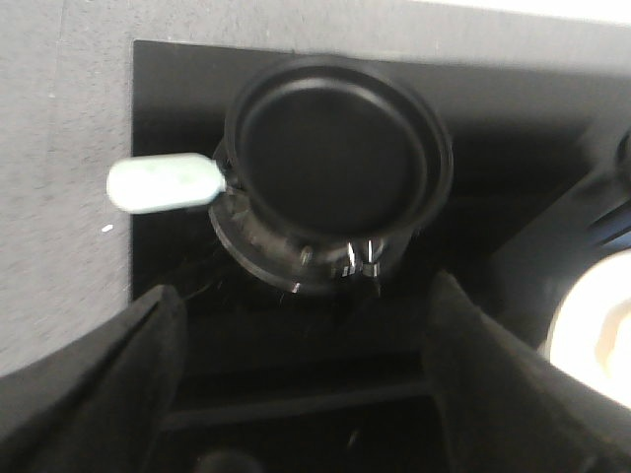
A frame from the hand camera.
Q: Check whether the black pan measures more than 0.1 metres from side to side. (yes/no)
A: yes
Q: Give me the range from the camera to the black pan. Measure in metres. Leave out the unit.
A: 0.364
